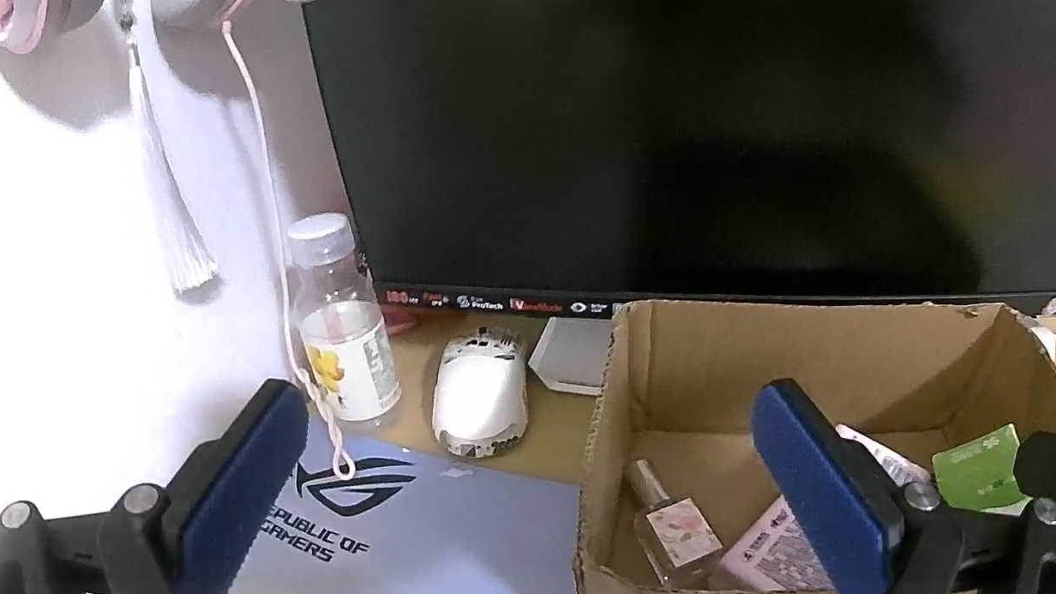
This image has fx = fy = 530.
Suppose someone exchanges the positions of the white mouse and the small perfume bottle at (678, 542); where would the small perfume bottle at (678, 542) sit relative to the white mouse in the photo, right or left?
left
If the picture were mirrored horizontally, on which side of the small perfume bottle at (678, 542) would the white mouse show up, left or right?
right
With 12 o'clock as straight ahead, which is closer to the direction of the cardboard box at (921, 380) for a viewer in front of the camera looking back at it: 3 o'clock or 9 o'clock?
9 o'clock
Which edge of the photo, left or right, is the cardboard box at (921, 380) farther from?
left
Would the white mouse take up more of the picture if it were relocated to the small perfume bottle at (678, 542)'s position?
yes
